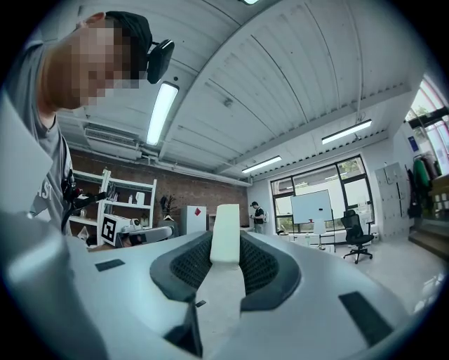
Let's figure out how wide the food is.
Approx. 2.4 cm.
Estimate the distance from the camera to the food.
Approx. 9.1 cm.
